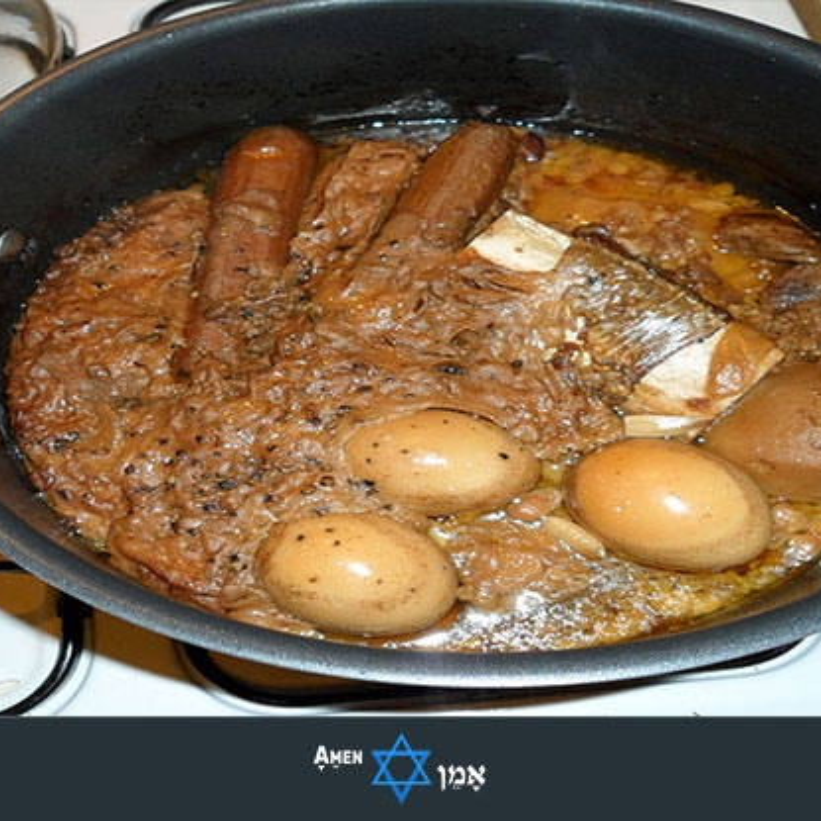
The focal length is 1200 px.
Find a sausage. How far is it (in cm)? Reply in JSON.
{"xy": [246, 246], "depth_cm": 39.2}
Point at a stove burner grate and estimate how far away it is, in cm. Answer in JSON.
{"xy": [406, 695], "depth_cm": 33.5}
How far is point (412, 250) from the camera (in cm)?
38.7
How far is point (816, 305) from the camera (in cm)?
39.2
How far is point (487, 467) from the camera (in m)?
0.335
